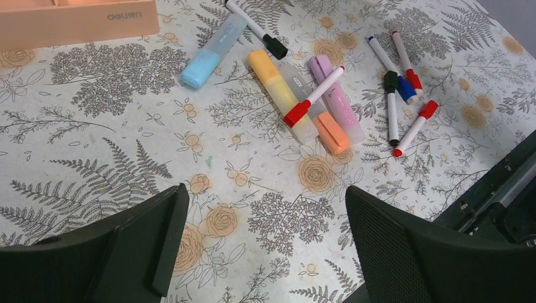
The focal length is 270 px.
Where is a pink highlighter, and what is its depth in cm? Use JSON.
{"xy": [320, 65], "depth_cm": 31.7}
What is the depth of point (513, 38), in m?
0.477
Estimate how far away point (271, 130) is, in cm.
28.8
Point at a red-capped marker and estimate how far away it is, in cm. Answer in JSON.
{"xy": [428, 110], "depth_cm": 34.0}
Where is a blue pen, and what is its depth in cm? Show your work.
Pixel: (198, 71)
Endpoints: (205, 44), (223, 57)
Span in pixels = sqrt((223 - 205)^2 + (57 - 44)^2) = 22 px
Physical span: about 2.3 cm
Depth = focal length * physical span / span in pixels = 270 * 2.3 / 22 = 28.2 cm
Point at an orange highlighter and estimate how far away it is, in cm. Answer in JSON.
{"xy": [335, 140], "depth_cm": 28.2}
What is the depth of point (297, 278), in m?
0.236
